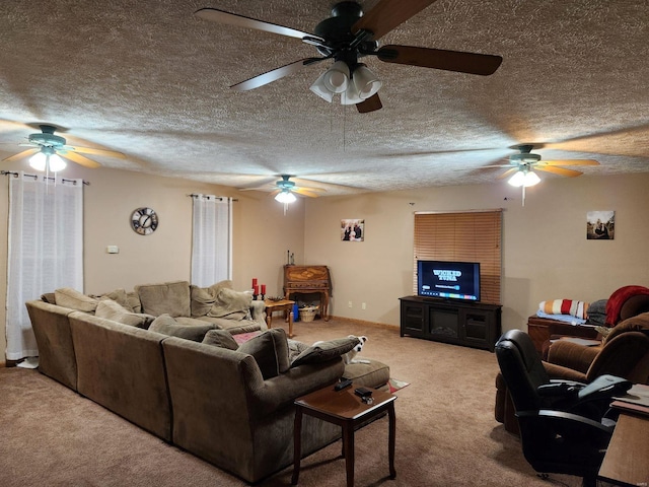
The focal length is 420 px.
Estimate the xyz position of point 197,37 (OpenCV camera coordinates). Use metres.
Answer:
(-0.61, -1.00, 2.02)

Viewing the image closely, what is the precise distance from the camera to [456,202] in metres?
6.61

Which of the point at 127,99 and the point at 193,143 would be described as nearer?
the point at 127,99

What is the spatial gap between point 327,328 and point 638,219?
4712mm

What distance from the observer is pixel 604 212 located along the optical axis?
17.9 feet

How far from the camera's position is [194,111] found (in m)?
3.13

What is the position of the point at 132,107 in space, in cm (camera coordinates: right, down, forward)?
(-140, -100, 306)

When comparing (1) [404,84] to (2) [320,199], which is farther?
(2) [320,199]

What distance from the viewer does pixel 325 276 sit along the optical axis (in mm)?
7996

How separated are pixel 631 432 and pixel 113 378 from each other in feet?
11.5

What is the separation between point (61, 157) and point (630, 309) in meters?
6.16

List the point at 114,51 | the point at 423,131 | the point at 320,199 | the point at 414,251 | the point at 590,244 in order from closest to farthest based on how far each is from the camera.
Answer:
the point at 114,51, the point at 423,131, the point at 590,244, the point at 414,251, the point at 320,199

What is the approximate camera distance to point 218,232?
6930mm

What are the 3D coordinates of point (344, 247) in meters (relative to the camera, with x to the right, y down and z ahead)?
(0.38, 0.07, 7.99)

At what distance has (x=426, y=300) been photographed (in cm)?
645

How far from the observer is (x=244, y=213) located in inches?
295

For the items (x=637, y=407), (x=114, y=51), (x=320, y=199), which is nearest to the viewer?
(x=637, y=407)

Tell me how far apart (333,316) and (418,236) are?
7.80 feet

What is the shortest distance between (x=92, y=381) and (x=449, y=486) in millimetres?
3082

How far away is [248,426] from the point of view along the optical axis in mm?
2502

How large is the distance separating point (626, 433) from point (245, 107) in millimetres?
2831

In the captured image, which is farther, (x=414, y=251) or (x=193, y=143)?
(x=414, y=251)

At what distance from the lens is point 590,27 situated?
1.87m
